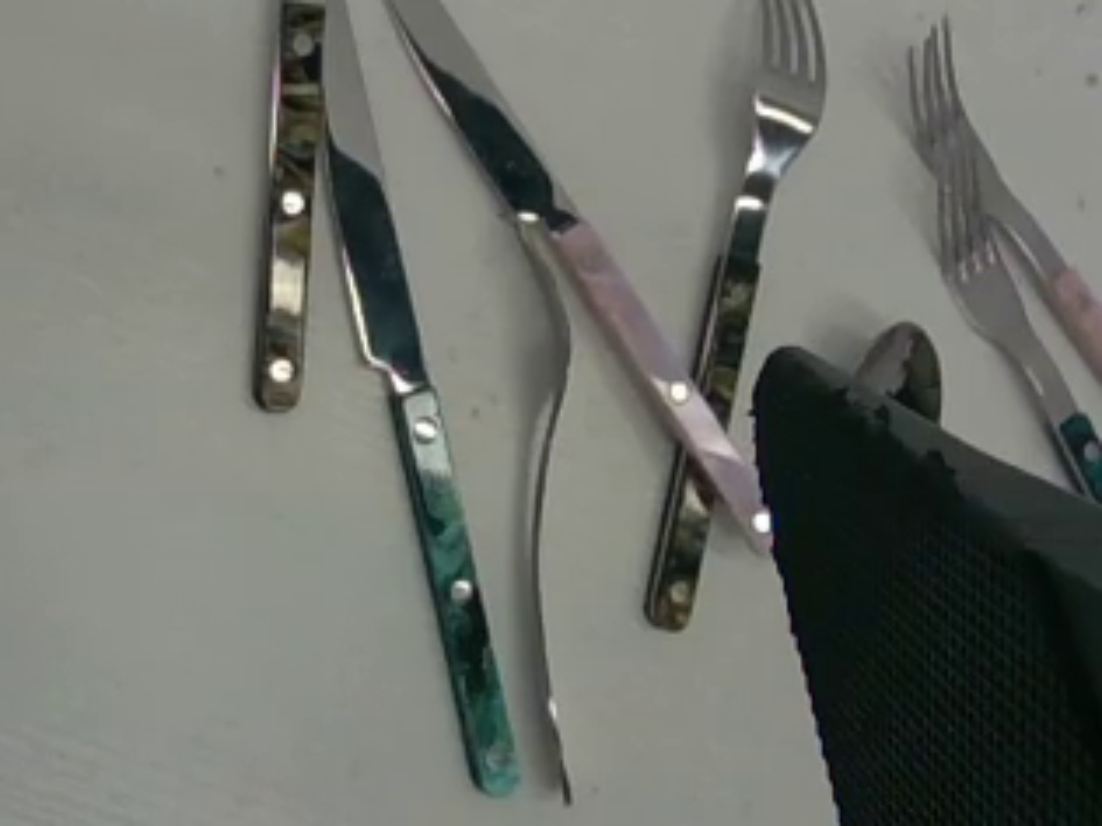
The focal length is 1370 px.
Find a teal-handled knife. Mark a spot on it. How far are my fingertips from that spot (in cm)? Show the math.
Where the fingertips would meet: pixel (327, 450), depth ≈ 14.8 cm
Teal-handled knife: pixel (386, 320), depth ≈ 39.0 cm
Forward = object depth − fingertip depth = 39.0 − 14.8 = 24.2 cm
Right of the fingertips ≈ 0.3 cm
Down from the fingertips ≈ 0.3 cm
Distance = √(forward² + right² + down²) = √(24.2² + 0.3² + 0.3²) = 24.2 cm
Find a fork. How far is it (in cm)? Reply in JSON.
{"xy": [788, 57], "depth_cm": 43.4}
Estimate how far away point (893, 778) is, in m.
0.109
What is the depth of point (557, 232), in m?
0.406
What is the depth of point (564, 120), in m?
0.422
